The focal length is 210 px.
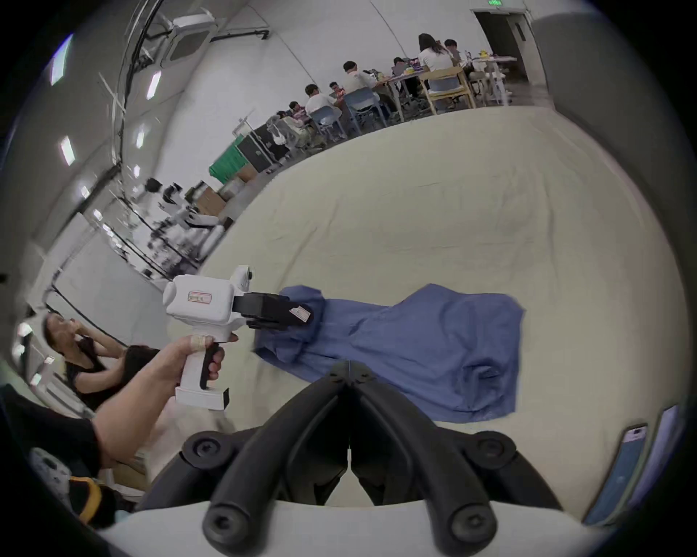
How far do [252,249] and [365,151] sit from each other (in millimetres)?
682

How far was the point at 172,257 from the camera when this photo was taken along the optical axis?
11.104 ft

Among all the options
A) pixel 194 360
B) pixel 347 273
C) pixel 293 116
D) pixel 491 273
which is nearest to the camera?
pixel 194 360

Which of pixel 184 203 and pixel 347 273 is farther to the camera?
pixel 184 203

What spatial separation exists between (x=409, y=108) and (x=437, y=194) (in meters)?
3.950

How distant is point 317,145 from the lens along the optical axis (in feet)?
11.921

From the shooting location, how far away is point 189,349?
0.737ft

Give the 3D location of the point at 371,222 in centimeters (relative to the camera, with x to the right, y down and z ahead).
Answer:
(5.7, -13.9, 48.9)

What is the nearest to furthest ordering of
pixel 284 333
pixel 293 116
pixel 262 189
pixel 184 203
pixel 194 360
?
1. pixel 194 360
2. pixel 284 333
3. pixel 184 203
4. pixel 293 116
5. pixel 262 189

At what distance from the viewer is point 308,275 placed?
19.07 inches

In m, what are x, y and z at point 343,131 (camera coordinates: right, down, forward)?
(-0.077, -2.598, 3.052)

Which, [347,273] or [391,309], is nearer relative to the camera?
[391,309]

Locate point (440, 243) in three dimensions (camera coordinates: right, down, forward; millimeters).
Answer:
(172, -67, 356)

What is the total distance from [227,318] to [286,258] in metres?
0.350

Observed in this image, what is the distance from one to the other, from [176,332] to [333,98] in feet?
11.975

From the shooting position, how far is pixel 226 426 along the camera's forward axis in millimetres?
310

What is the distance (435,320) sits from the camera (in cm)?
26.0

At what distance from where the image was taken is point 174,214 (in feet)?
5.919

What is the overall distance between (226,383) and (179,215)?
2.478 m

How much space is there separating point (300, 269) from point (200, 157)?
1077.4 cm

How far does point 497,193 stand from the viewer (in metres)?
0.349

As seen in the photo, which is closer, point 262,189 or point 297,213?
point 297,213

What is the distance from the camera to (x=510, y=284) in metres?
0.249
